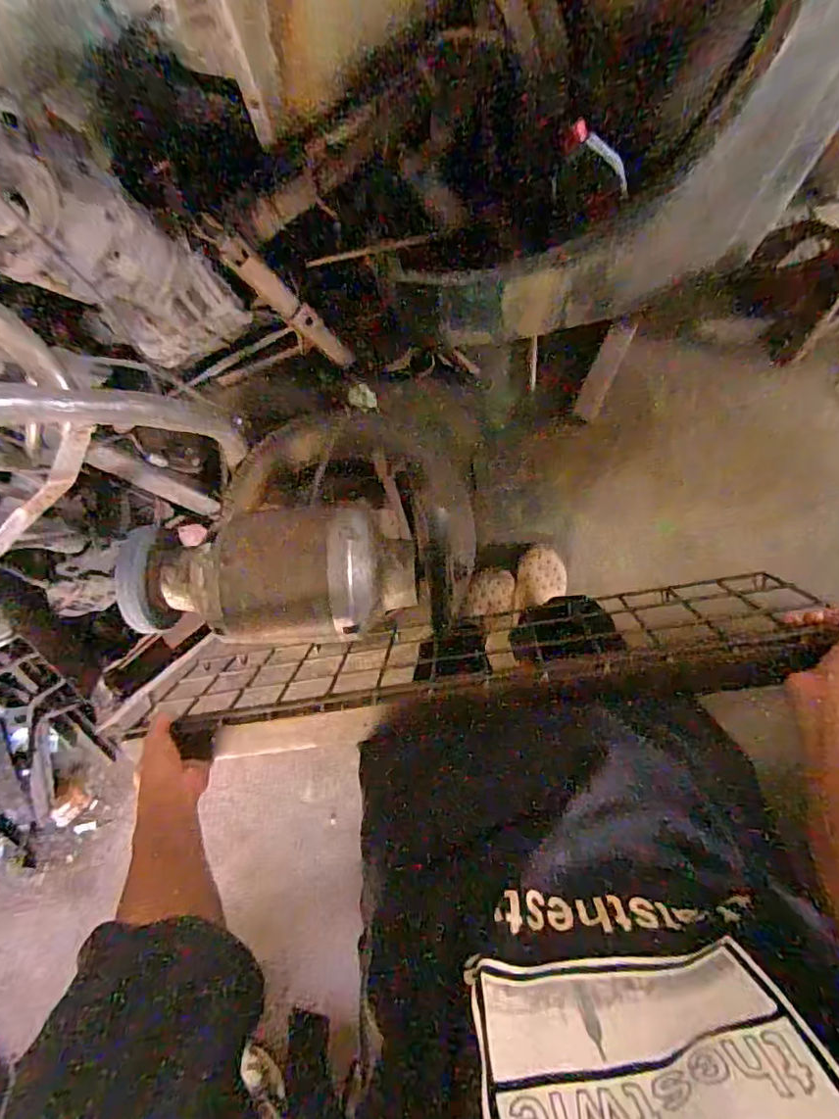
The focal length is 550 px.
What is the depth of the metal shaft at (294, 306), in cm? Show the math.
Edges: (224, 243), (351, 366)
Physical size ≈ 32.5 cm
Apparent size = sqrt((351 - 224)^2 + (366 - 243)^2) = 177 px
Distance = focal length * physical size / apparent size = 550 * 32.5 / 177 = 101.0 cm
